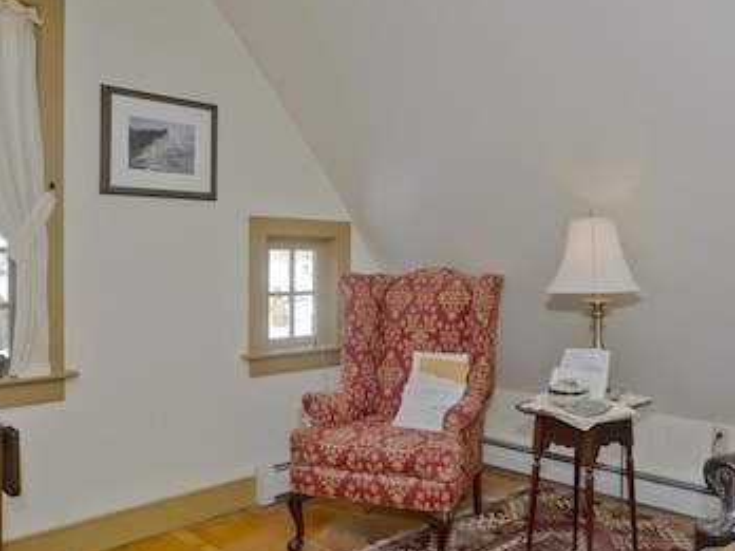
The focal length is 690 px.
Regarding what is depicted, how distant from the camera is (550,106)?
8.92 feet

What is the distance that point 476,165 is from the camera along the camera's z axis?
126 inches

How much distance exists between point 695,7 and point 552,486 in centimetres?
262

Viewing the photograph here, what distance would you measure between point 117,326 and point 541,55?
7.05 feet

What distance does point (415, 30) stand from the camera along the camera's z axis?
2.88 meters

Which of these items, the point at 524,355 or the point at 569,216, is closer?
the point at 569,216

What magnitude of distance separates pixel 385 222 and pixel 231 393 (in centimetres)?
125

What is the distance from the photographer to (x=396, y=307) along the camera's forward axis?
354 centimetres

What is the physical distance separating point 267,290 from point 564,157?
1750 millimetres

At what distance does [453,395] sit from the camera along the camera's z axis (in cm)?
320

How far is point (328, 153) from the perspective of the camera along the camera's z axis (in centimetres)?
384

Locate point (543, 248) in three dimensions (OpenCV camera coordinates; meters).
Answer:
(0.86, -0.13, 3.26)

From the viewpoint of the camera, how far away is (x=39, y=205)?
2.98m

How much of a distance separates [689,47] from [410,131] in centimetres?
141

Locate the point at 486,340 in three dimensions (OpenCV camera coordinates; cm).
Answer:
(58, 31, 323)

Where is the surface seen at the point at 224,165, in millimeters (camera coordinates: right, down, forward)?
(-683, -539, 3568)

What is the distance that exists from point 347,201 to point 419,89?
43.1 inches

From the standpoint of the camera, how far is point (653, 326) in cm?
305

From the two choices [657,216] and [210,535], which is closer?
[657,216]

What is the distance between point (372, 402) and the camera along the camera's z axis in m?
3.46

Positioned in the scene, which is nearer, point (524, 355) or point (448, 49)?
point (448, 49)
